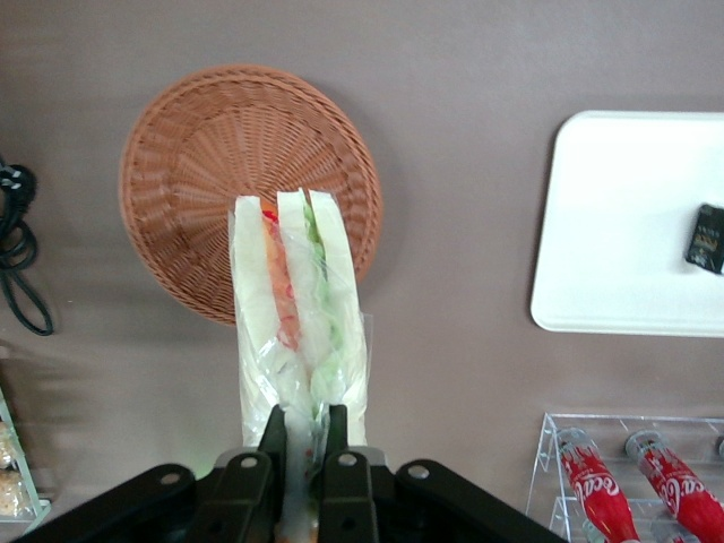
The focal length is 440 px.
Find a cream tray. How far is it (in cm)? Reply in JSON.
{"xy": [634, 226], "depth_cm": 52.4}
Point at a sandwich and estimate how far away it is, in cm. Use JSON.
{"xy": [299, 311], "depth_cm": 16.8}
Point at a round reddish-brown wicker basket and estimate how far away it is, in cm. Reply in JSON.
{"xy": [204, 147], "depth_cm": 50.5}
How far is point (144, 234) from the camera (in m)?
0.504
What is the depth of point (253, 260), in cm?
18.3
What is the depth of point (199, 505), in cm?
9.8
